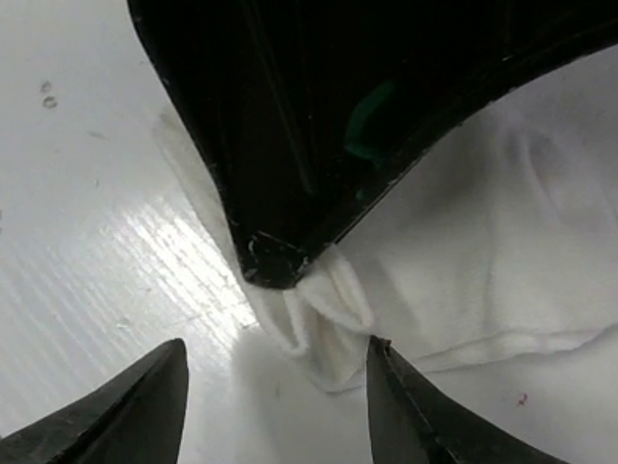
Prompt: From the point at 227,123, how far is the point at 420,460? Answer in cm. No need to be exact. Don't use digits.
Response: seven centimetres

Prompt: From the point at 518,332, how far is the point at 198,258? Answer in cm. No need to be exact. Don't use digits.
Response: nine centimetres

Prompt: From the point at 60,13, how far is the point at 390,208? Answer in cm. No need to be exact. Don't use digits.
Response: twelve centimetres

